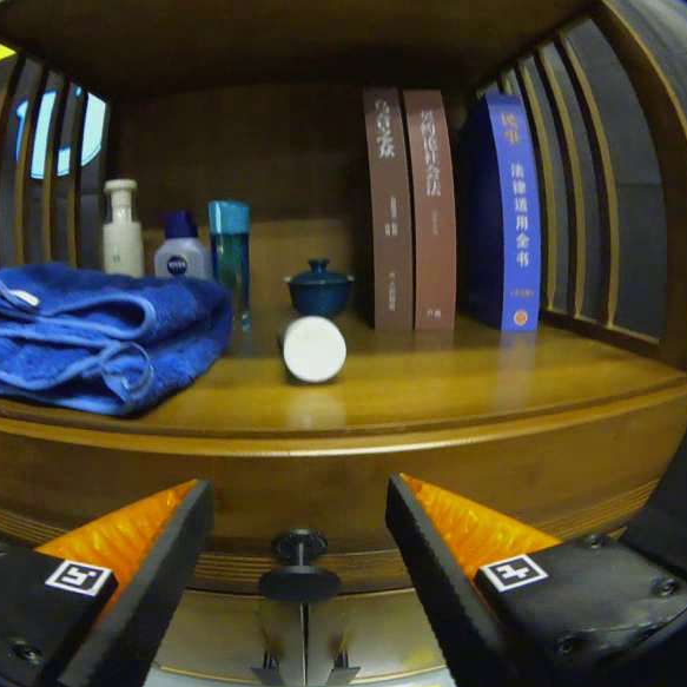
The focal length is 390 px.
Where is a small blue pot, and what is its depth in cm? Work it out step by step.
Position in the image: (318, 289)
Edge pixels: (286, 283), (349, 291)
Span in the image = sqrt((349 - 286)**2 + (291 - 283)**2) = 64 px
True span ~ 6.5 cm
Distance = focal length * true span / span in the image = 390 * 6.5 / 64 = 39.6 cm
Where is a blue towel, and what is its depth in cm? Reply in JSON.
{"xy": [93, 342], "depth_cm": 17.7}
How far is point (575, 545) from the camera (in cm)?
6.3
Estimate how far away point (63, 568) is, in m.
0.062
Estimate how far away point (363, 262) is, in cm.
48.4
